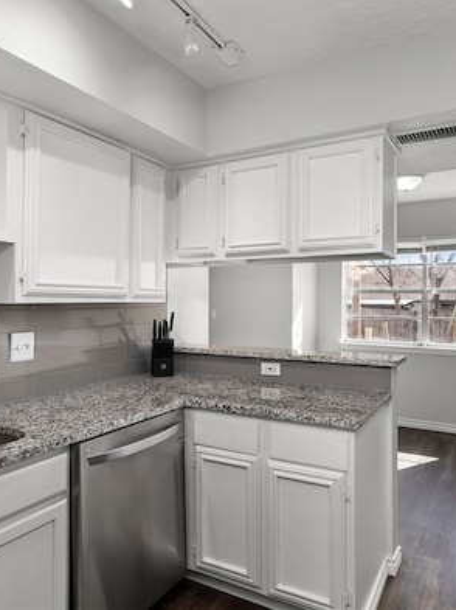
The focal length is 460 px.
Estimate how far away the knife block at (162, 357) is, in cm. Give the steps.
Edges: (162, 338), (162, 377)
Actual span ≈ 22.9 cm
Span in the image = 377 − 338 = 39 px
Distance = focal length × actual span / span in the image = 460 × 22.9 / 39 = 270.1 cm
